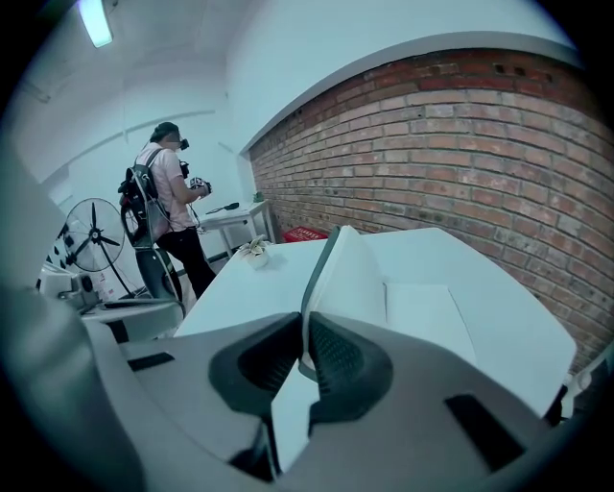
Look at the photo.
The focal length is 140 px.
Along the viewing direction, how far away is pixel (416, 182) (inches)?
18.8 inches.

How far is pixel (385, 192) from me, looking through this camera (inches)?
23.9 inches.

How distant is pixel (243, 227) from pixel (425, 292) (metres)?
2.193 metres.

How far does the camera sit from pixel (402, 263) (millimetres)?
319 millimetres.

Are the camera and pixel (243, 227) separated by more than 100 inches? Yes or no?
No.

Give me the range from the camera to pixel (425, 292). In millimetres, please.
222 millimetres.

